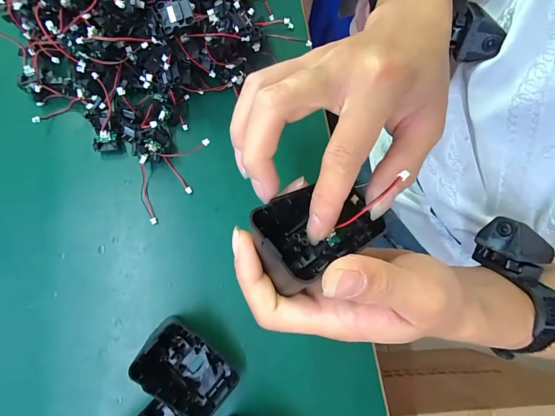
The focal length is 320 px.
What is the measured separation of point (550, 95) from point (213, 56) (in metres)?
0.247

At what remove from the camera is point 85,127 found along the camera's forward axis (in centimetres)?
26.6

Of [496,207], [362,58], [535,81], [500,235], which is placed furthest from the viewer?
[496,207]

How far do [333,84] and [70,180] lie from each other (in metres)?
0.235

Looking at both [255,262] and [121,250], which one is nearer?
[255,262]

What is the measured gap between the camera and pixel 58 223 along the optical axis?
0.259 meters

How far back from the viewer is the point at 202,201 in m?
0.270

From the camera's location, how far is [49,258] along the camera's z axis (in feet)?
0.826

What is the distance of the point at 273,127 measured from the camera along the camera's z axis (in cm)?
15.0

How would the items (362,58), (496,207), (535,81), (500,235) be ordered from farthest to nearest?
1. (496,207)
2. (500,235)
3. (535,81)
4. (362,58)

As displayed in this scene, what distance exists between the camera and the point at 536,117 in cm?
24.3

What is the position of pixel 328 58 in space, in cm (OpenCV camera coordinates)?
(2.5, -7.6, 15.8)

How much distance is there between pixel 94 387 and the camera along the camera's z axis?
24.0 cm

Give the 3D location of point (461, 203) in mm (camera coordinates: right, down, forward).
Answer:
(187, -6, 339)

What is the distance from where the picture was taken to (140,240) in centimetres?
26.0

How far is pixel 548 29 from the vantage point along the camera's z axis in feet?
0.690

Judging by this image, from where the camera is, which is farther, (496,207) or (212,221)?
(496,207)

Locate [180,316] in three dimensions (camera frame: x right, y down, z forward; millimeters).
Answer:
(-76, 83, 256)

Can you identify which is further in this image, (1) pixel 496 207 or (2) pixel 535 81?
(1) pixel 496 207

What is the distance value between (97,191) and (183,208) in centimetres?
7.4

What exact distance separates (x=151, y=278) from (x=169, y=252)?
0.024m

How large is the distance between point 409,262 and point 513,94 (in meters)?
0.169

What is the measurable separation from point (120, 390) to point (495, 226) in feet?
1.008
